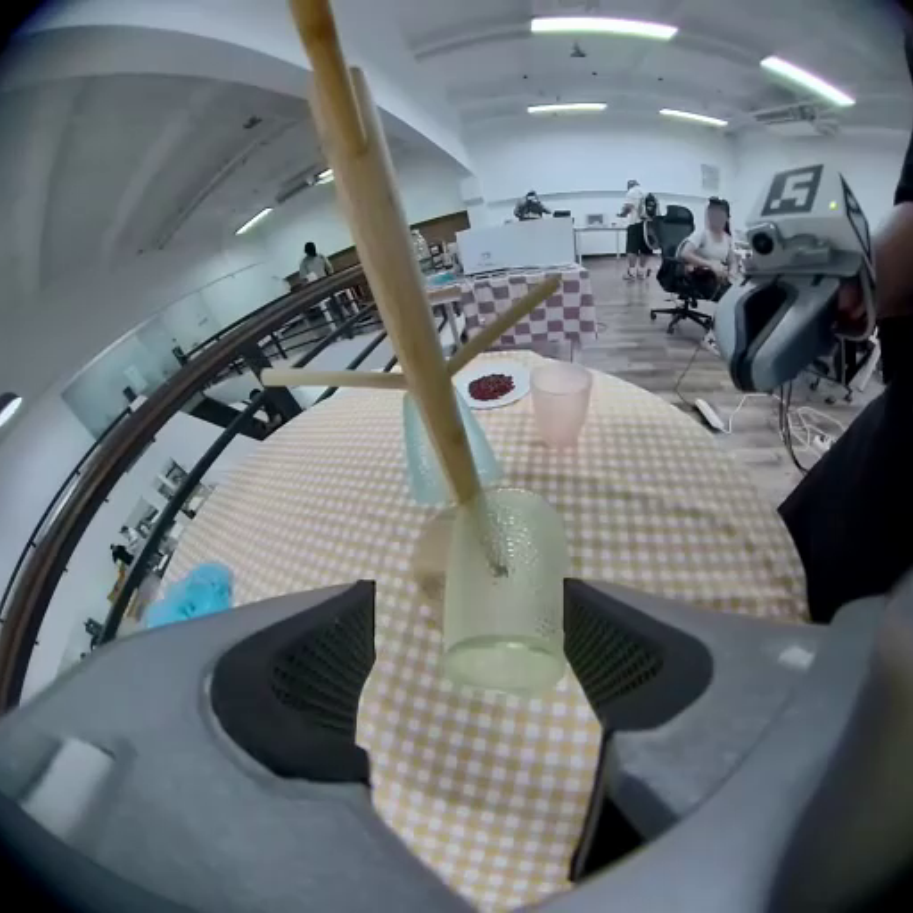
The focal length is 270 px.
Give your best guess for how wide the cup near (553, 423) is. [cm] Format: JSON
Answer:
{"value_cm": 6.4}
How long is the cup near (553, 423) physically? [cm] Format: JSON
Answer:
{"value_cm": 11.1}
